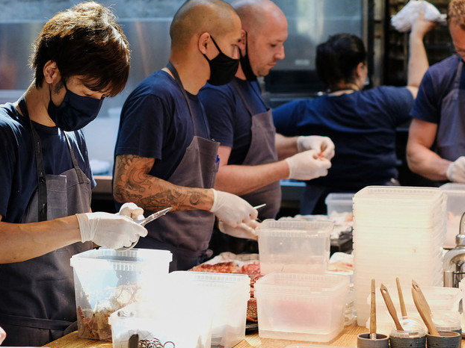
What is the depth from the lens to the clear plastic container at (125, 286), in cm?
236.9
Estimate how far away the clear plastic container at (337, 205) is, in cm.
398.4
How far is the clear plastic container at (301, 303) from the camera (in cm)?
242.2
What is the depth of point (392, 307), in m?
2.139
